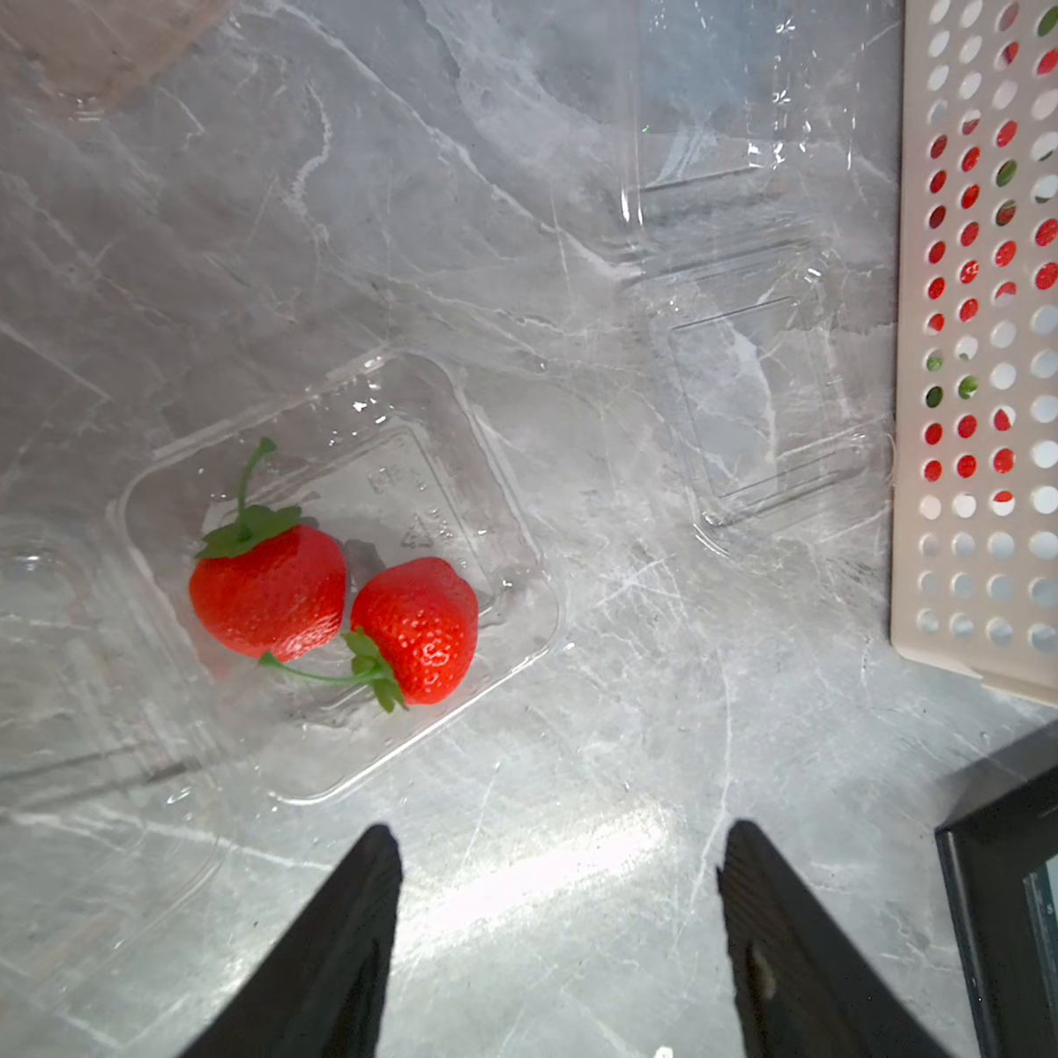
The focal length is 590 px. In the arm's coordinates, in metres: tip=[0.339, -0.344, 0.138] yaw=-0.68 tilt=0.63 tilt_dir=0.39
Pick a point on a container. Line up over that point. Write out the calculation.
Container: at (418, 472)
Going straight down, the gripper lands at: (457, 698)
Offset right in the picture ≈ -0.016 m
Offset up in the picture ≈ 0.075 m
Picture right, in the arm's axes = (cos(yaw), sin(yaw)) = (cos(-0.68), sin(-0.68)) = (0.778, -0.629)
Picture up, in the arm's axes = (-sin(yaw), cos(yaw)) = (0.629, 0.778)
Move = offset right × picture right + offset up × picture up = -0.016 × (0.778, -0.629) + 0.075 × (0.629, 0.778) = (0.035, 0.068) m
Target = tip + move = (0.339, -0.344) + (0.035, 0.068) = (0.374, -0.276) m
Distance to move = √(0.035² + 0.068²) = 0.076 m
Lined up to begin with (within 0.02 m)? 0.076 ≥ 0.02, so no
